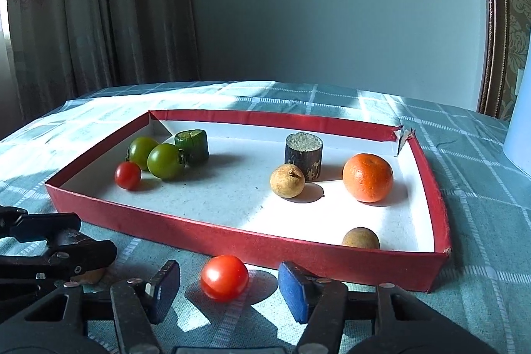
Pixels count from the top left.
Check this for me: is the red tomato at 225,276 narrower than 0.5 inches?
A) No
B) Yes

A

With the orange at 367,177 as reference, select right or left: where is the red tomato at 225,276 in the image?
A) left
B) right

A

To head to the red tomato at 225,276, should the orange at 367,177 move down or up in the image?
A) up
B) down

B

